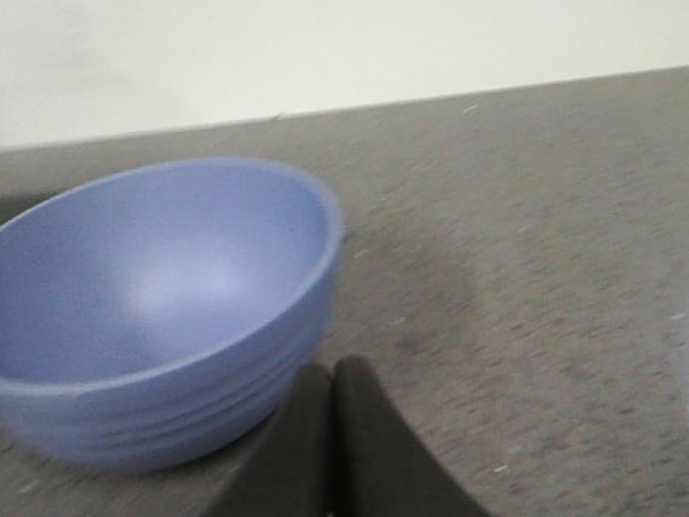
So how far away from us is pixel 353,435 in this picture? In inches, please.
3.5 in.
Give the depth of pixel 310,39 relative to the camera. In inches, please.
21.5 in.
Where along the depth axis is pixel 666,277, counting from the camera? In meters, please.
0.333 m.
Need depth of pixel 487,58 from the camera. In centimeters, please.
56.2 cm.
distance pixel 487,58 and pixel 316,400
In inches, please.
20.1 in.
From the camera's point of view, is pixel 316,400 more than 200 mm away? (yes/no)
No.
